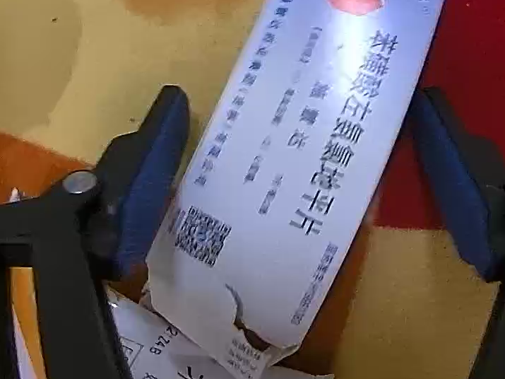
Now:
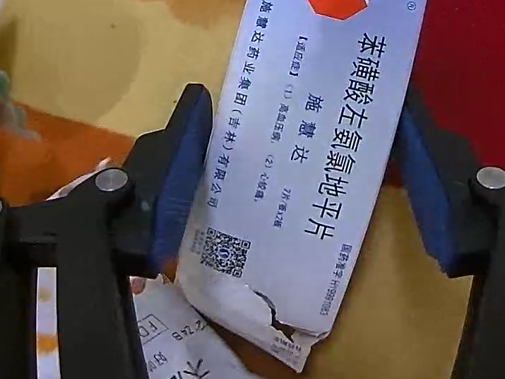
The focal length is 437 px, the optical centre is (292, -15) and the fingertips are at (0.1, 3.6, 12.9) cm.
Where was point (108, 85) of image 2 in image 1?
[48, 91]
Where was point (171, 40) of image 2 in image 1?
[121, 34]
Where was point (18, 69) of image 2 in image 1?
out of view
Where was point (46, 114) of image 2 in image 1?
out of view
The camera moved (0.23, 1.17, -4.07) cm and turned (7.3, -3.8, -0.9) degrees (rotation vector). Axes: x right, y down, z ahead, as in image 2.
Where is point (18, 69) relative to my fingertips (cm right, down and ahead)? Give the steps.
In image 1: out of view, so can't triangulate
Depth ~ 19.9 cm
Right of the camera ~ -14.7 cm
Down from the camera ~ 4.5 cm
From the fingertips = (right, down, depth) - fingertips = (-14.7, 4.5, 19.9) - (0.1, 3.6, 12.9) = (-14.8, 0.9, 7.0) cm
Is that point where the fingertips would close? no
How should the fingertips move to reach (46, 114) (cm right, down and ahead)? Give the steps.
In image 1: out of view, so can't triangulate
Depth ~ 17.8 cm
Right of the camera ~ -11.7 cm
Down from the camera ~ 6.2 cm
From the fingertips = (right, down, depth) - fingertips = (-11.7, 6.2, 17.8) - (0.1, 3.6, 12.9) = (-11.8, 2.6, 4.9) cm
Is that point where the fingertips would close? no
